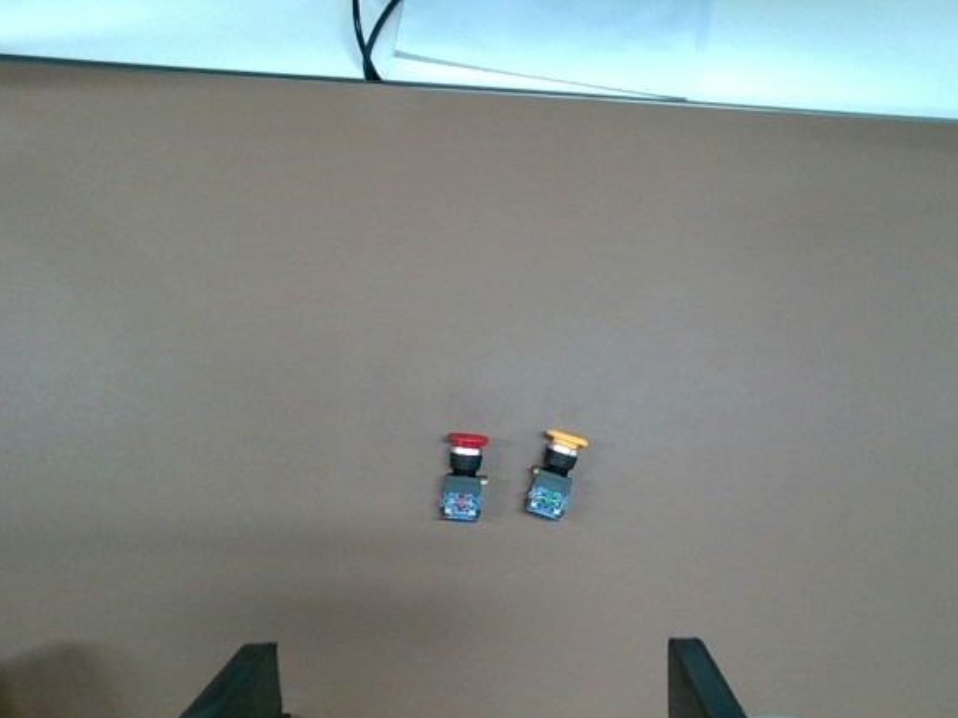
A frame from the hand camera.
Project the fingertip-to-red-capped button vector onto the approach axis: how long is it?
[1] 433 millimetres [2] 920 millimetres
=> 1
Does the red-capped button appear on the left or right relative to the tool tip?
[1] left [2] right
=> 1
